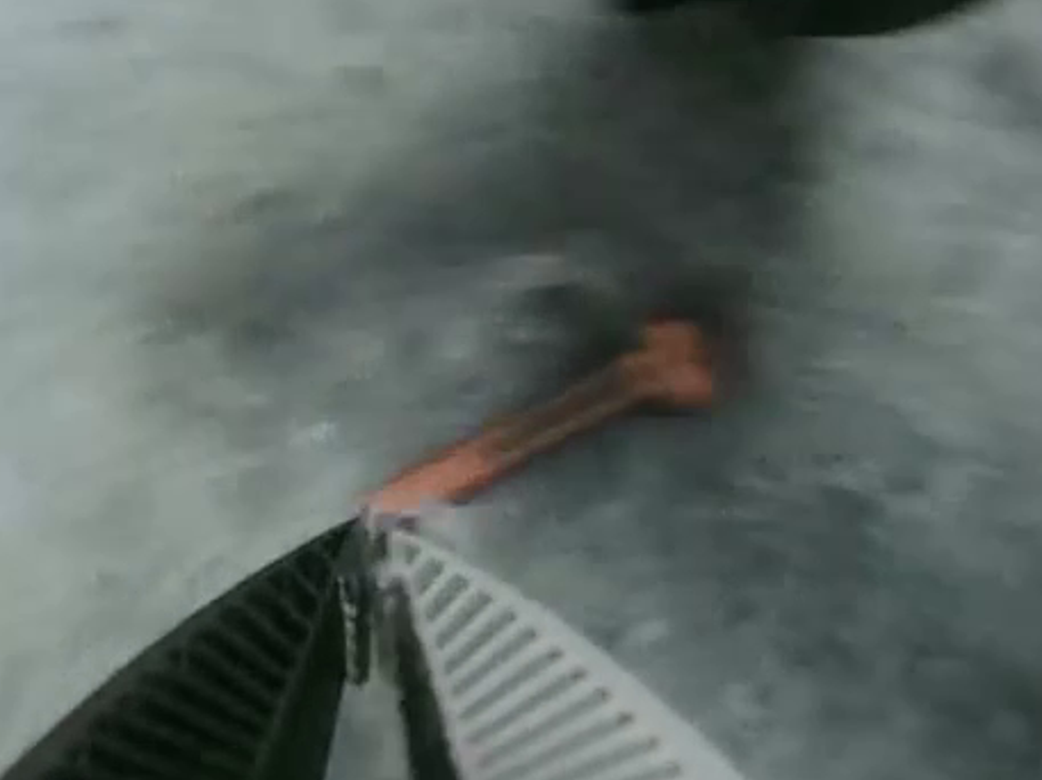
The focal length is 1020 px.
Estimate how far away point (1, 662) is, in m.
0.260
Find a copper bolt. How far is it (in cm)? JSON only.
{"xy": [559, 409], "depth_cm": 19.7}
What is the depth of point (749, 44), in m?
0.188
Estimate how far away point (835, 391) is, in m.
0.174
